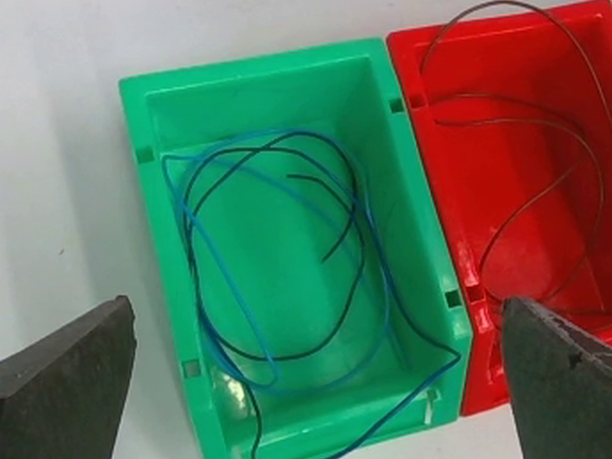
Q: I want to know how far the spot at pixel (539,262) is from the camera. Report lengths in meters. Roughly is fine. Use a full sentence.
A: The spot at pixel (539,262) lies at roughly 0.38 m from the camera.
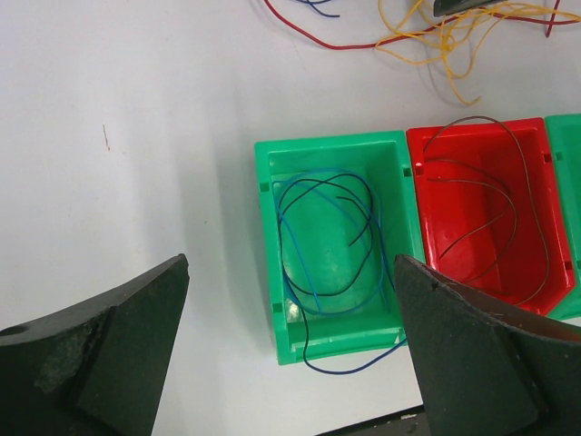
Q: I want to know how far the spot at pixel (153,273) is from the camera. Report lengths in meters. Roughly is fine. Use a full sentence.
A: The spot at pixel (153,273) lies at roughly 0.12 m from the camera.
